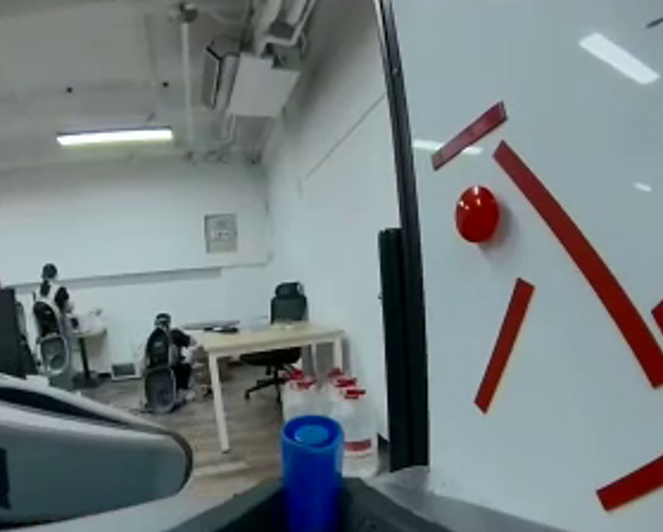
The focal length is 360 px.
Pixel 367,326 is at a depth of 245.0 cm.
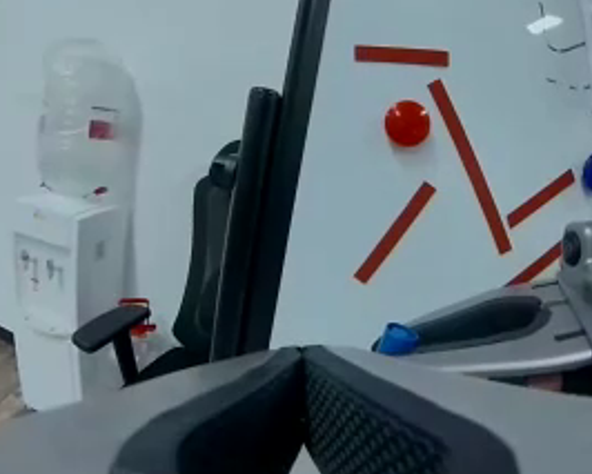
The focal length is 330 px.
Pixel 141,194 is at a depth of 110.2 cm.
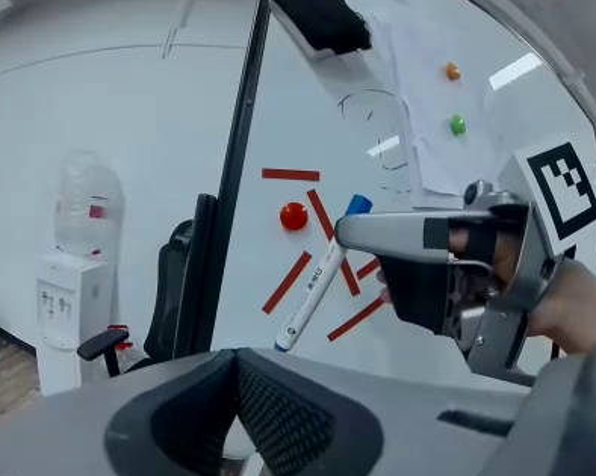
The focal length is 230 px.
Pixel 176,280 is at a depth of 87.7 cm.
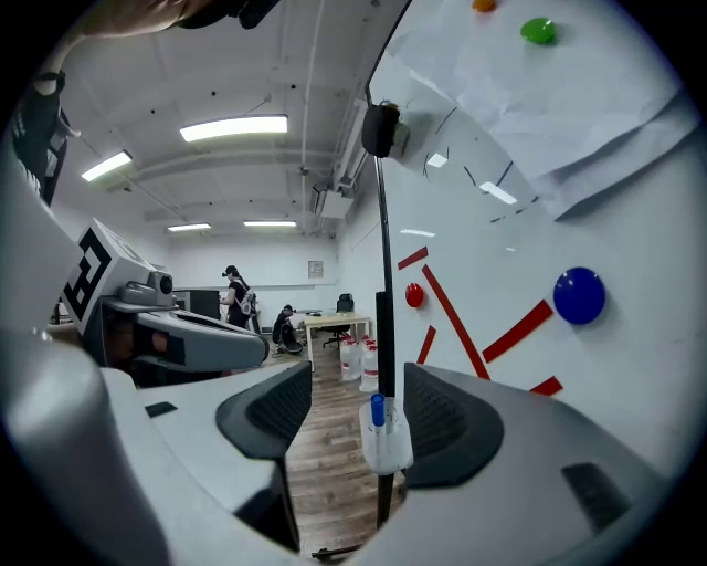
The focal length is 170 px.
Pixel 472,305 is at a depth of 12.2 cm.
